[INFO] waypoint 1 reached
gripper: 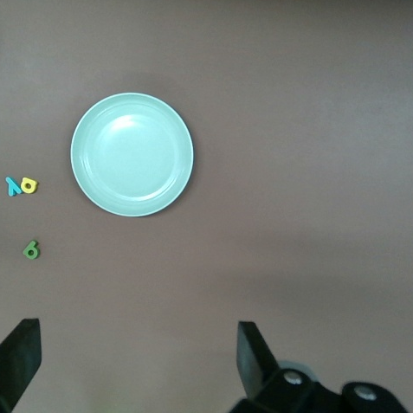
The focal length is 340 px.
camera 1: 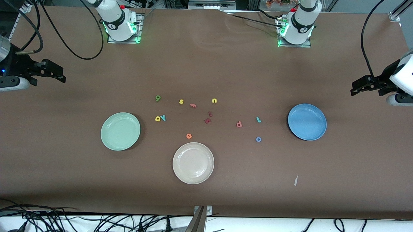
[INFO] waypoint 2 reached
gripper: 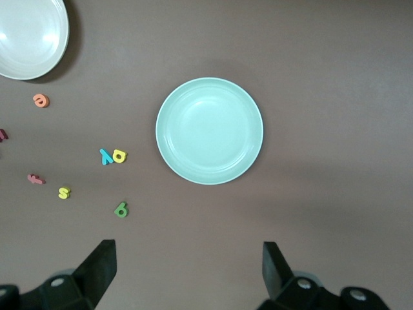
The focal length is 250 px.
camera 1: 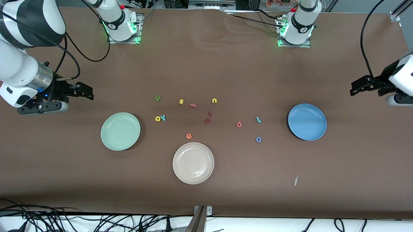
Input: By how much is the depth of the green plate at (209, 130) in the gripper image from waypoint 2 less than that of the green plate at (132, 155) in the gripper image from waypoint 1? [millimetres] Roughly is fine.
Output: 80 millimetres
